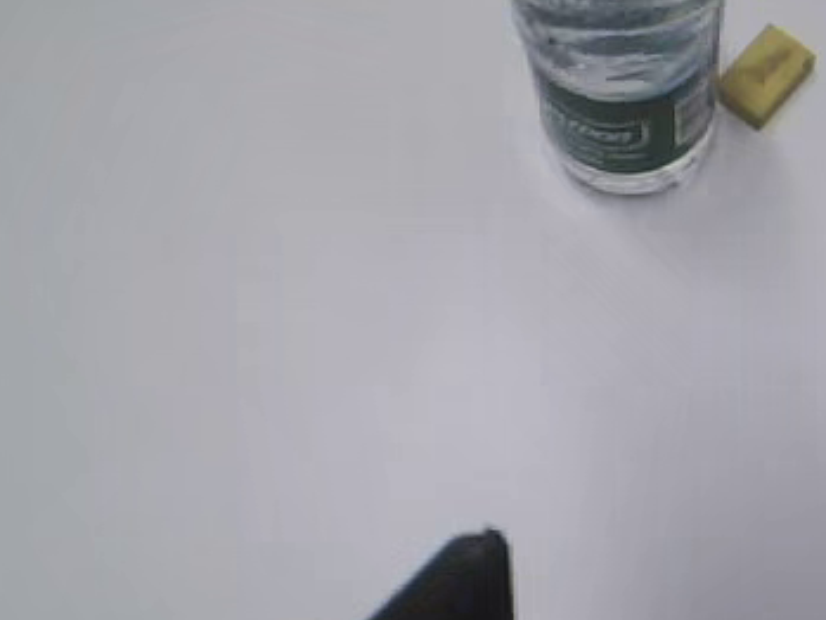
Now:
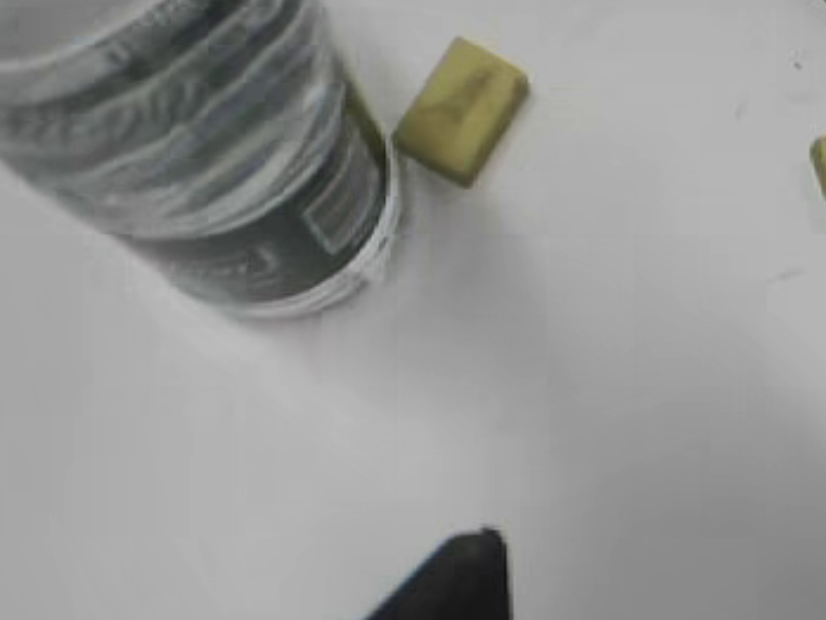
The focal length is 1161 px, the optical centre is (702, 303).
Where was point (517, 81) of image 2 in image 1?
[807, 60]
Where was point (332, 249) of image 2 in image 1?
[678, 141]
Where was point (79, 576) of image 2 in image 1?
[455, 346]
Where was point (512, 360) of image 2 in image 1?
[770, 256]
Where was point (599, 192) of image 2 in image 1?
out of view
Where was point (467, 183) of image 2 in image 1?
[759, 127]
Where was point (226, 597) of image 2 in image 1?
[549, 380]
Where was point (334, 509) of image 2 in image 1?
[631, 336]
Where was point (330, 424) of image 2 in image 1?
[637, 277]
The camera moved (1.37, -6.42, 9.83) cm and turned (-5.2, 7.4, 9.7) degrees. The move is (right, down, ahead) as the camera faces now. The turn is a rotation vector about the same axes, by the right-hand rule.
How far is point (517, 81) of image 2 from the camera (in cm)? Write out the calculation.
Same point in image 1: (807, 60)
Lens distortion: small
With the camera's turn undone = (807, 60) rotated by (5.2, -7.4, -9.7) degrees = (606, -54)
Shift in y = -54 − 81 = -135 px
Pixels from centre = -54 − 303 = -357 px
Depth = (focal length × move down − pixels from centre × move ahead) / shift = (1161 × (-6.42) − (-357) × 9.83) / (-135) = (-7453.62 − (-3509.31)) / (-135) = -3944.31 / (-135) = 29.2 cm
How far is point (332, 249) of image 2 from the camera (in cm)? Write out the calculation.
Same point in image 1: (678, 141)
Lens distortion: small
With the camera's turn undone = (678, 141) rotated by (5.2, -7.4, -9.7) degrees = (489, 49)
Shift in y = 49 − 249 = -200 px
Pixels from centre = 49 − 303 = -254 px
Depth = (focal length × move down − pixels from centre × move ahead) / shift = (1161 × (-6.42) − (-254) × 9.83) / (-200) = (-7453.62 − (-2496.82)) / (-200) = -4956.8 / (-200) = 24.8 cm
